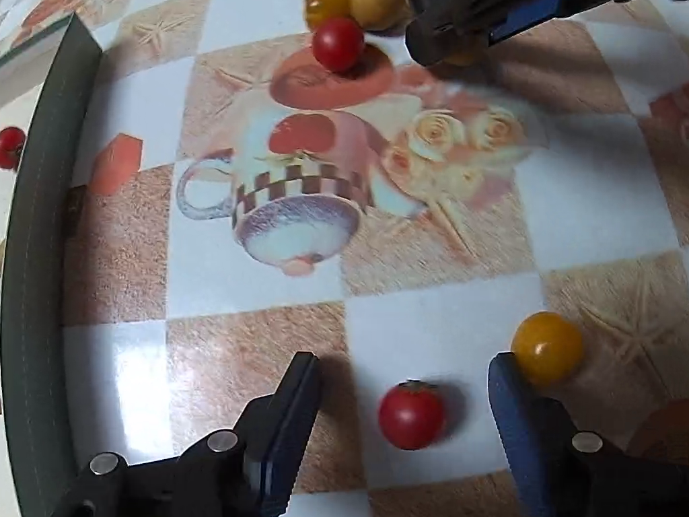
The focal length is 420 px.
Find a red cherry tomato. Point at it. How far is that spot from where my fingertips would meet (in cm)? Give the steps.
Where the fingertips would meet: at (402, 362), depth: about 13.1 cm
Red cherry tomato: at (412, 410), depth: about 10.9 cm
Forward = object depth - fingertip depth = 10.9 - 13.1 = -2.2 cm
Right of the fingertips: about 0.3 cm
Down from the fingertips: about 0.8 cm
Distance = sqrt(forward^2 + right^2 + down^2) = sqrt((-2.2)^2 + 0.3^2 + 0.8^2) = 2.4 cm
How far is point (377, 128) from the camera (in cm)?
15.5
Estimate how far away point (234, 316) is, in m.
0.132
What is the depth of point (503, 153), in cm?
15.2
